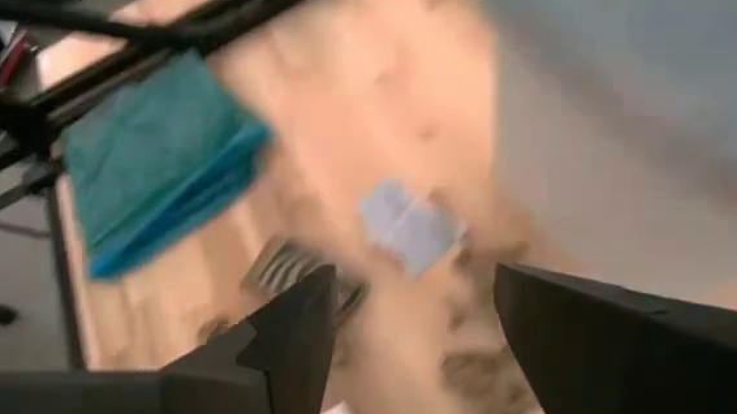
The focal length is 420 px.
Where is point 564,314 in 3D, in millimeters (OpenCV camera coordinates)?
(35, 19, 75)

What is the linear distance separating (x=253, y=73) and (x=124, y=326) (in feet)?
1.027

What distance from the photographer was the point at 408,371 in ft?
1.126

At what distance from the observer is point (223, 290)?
406mm

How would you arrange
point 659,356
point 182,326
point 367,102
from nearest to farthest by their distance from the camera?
point 659,356 → point 182,326 → point 367,102

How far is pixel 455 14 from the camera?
48.8 centimetres

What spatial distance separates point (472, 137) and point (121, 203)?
0.372m

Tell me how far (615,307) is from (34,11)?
1.843 feet

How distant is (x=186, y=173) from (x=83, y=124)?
0.192m

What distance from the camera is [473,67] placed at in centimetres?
45.3

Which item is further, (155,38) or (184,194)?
(155,38)

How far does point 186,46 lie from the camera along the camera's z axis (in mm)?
521

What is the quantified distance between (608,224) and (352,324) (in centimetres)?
23.7

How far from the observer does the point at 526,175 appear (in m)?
0.391

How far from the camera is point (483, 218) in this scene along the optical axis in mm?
383

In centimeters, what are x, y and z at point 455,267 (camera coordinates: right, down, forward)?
(7.6, 5.3, 37.0)

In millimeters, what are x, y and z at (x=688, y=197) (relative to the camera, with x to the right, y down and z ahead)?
(273, -8, 352)

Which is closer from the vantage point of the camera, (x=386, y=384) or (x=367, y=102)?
(x=386, y=384)

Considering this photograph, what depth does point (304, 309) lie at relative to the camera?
0.078 metres

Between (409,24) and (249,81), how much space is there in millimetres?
204

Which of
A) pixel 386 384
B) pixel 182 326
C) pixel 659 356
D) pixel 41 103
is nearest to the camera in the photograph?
pixel 659 356

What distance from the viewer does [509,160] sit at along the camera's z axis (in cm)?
40.1

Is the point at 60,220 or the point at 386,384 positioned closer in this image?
the point at 386,384
